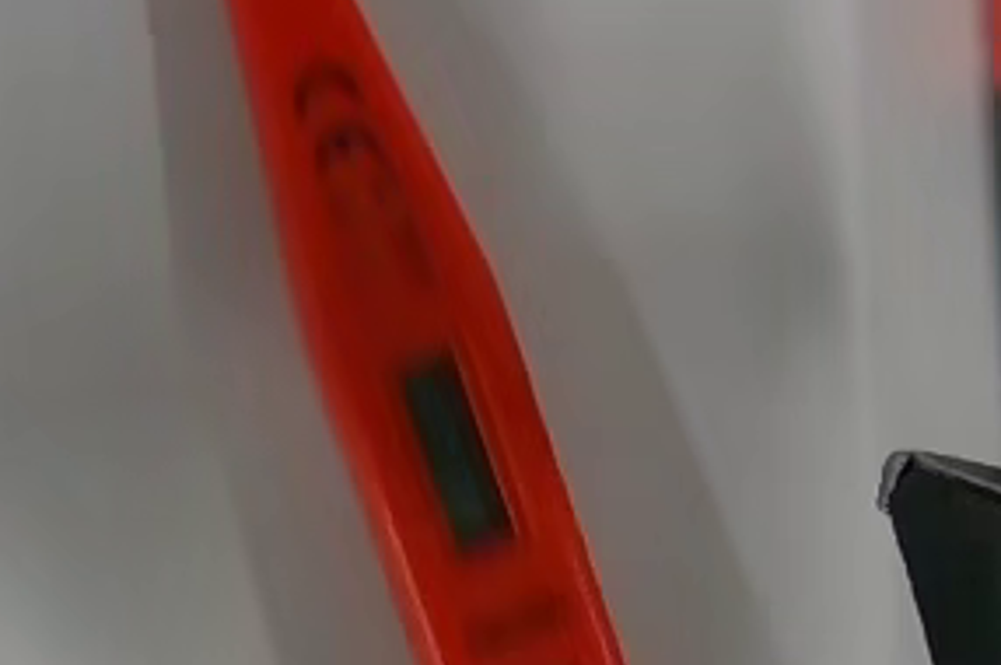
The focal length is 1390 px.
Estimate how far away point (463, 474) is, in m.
0.118
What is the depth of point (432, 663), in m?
0.120
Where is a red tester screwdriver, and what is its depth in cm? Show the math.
Position in the image: (404, 320)
Edge pixels: (293, 285), (468, 222)
Apparent size = √((468 − 293)² + (285 − 222)²) = 186 px
Actual size ≈ 1.6 cm
Distance = focal length × actual size / apparent size = 1390 × 1.6 / 186 = 12.0 cm
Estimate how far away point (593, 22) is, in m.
0.129
